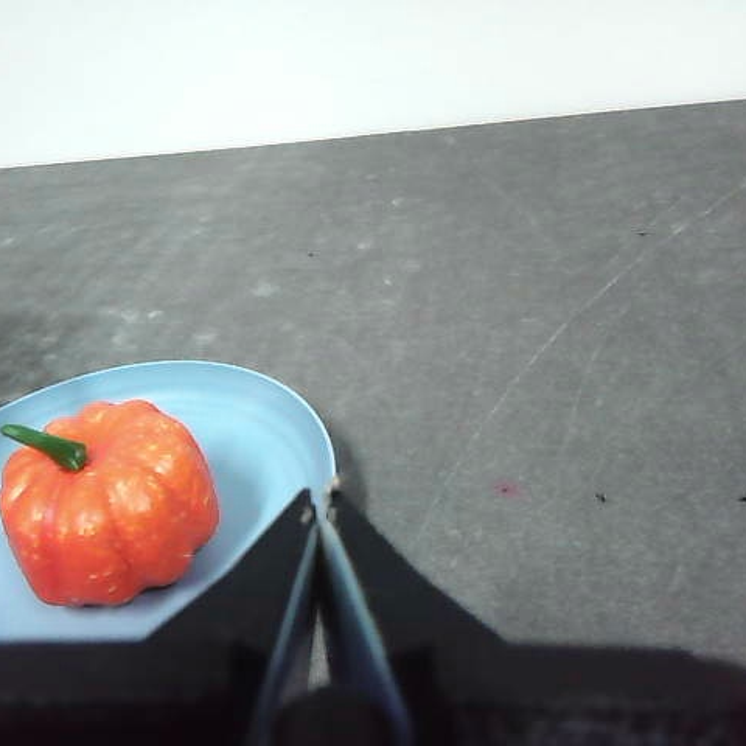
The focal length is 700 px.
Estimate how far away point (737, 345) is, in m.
0.349
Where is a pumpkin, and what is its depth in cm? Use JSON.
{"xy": [109, 501], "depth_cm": 24.5}
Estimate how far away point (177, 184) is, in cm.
69.4
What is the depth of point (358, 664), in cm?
8.9
